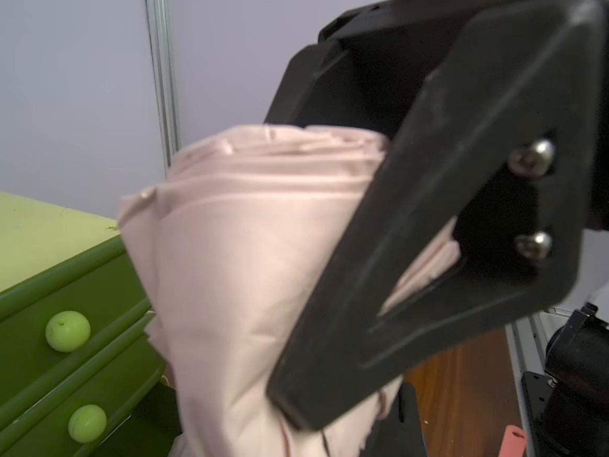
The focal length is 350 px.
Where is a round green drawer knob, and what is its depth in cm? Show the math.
Location: (67, 332)
Edges: (67, 311), (67, 352)
Size in pixels = 352 - 311 = 41 px
Actual size: about 2.4 cm
Distance from the camera = focal length * actual size / size in pixels = 350 * 2.4 / 41 = 20.5 cm
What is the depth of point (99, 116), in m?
0.633
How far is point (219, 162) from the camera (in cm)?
6.5
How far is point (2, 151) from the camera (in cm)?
50.8
